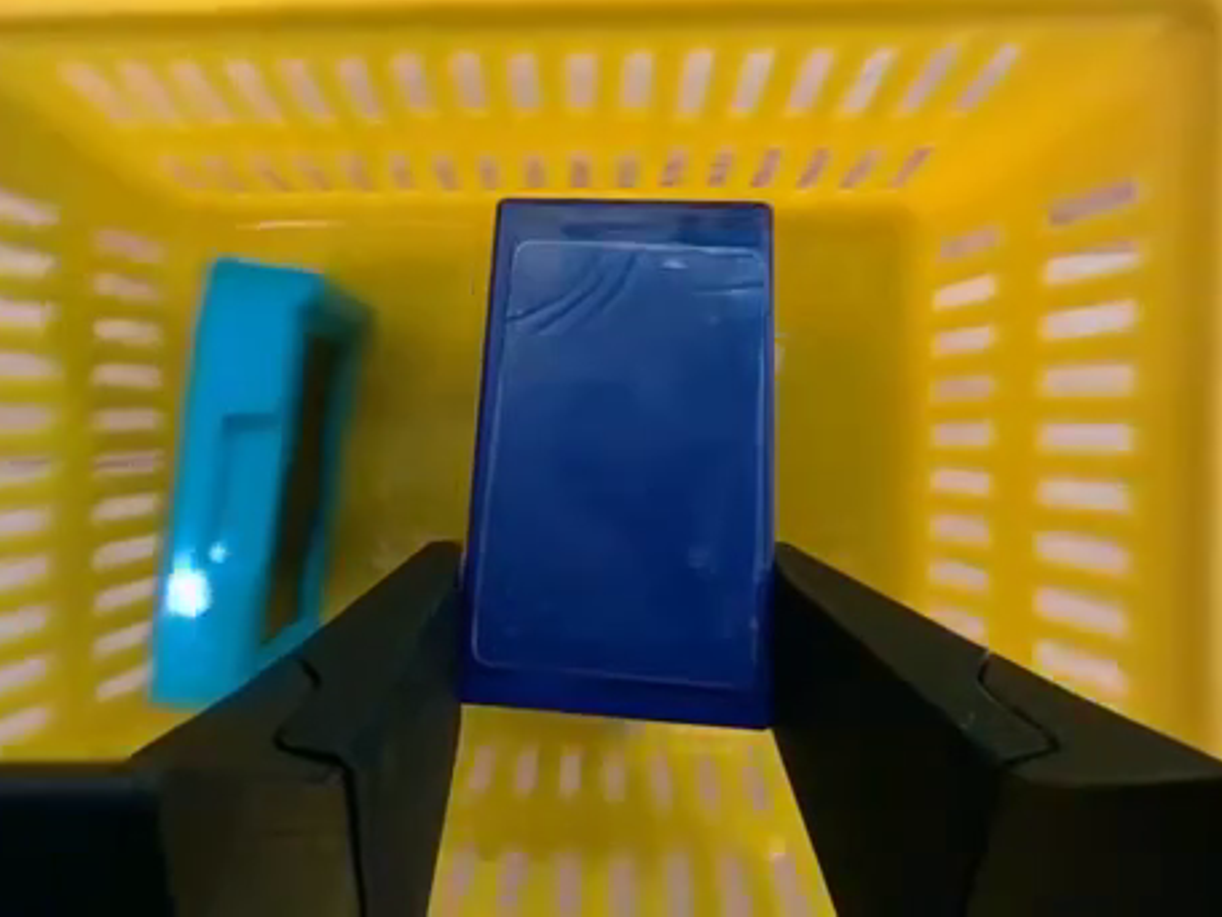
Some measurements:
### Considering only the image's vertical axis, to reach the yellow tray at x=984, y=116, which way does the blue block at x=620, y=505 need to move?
up

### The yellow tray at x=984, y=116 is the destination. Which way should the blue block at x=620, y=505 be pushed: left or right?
right

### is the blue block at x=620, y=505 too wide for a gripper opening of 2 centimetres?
yes

